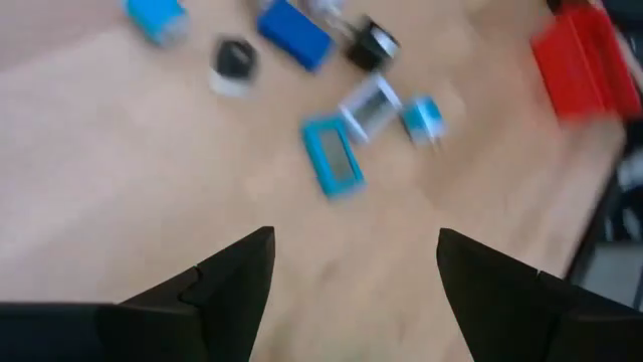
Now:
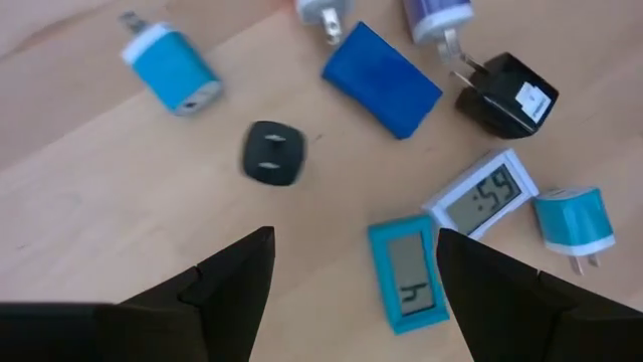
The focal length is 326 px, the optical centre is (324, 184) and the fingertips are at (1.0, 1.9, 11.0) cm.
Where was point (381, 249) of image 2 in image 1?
[314, 139]
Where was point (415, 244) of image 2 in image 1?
[336, 138]
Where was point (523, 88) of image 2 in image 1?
[381, 37]
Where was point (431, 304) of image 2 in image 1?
[352, 177]
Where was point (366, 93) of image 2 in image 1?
[287, 36]
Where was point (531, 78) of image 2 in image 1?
[384, 32]
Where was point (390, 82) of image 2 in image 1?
[301, 31]
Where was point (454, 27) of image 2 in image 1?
[335, 5]
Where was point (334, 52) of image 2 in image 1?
[264, 11]
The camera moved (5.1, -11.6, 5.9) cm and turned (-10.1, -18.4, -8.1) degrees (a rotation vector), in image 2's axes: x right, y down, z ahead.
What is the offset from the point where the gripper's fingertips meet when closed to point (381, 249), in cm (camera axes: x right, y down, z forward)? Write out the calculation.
Same point in image 1: (314, 139)
Lens distortion: small
With the camera's turn undone = (314, 139) rotated by (10.1, 18.4, 8.1) degrees = (435, 81)
Disparity in y = 81 - 249 = -168 px
Pixels from centre = 81 - 184 = -103 px
Depth = (focal length × move down - pixels from centre × move ahead) / disparity = (326 × (-11.6) - (-103) × 5.9) / (-168) = (-3781.6 - (-607.7)) / (-168) = -3173.9 / (-168) = 18.9 cm
Right of the camera = (x - centre x) × depth / focal length = (381 - 324) × 18.9 / 326 = 3.3 cm
Down from the camera = (y - centre y) × depth / focal length = (249 - 184) × 18.9 / 326 = 3.8 cm
Offset = (right, down, depth) - fingertips = (3.3, 3.8, 18.9) - (1.0, 1.9, 11.0) = (2.3, 1.9, 7.9) cm
Would closing now pinch that exact spot? no
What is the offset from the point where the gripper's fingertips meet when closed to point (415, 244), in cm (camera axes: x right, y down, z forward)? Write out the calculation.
Same point in image 1: (336, 138)
Lens distortion: small
With the camera's turn undone = (336, 138) rotated by (10.1, 18.4, 8.1) degrees = (461, 82)
Disparity in y = 82 - 244 = -162 px
Pixels from centre = 82 - 184 = -102 px
Depth = (focal length × move down - pixels from centre × move ahead) / disparity = (326 × (-11.6) - (-102) × 5.9) / (-162) = (-3781.6 - (-601.8)) / (-162) = -3179.8 / (-162) = 19.6 cm
Right of the camera = (x - centre x) × depth / focal length = (415 - 324) × 19.6 / 326 = 5.5 cm
Down from the camera = (y - centre y) × depth / focal length = (244 - 184) × 19.6 / 326 = 3.6 cm
Offset = (right, down, depth) - fingertips = (5.5, 3.6, 19.6) - (1.0, 1.9, 11.0) = (4.5, 1.7, 8.6) cm
Would closing now pinch that exact spot? no
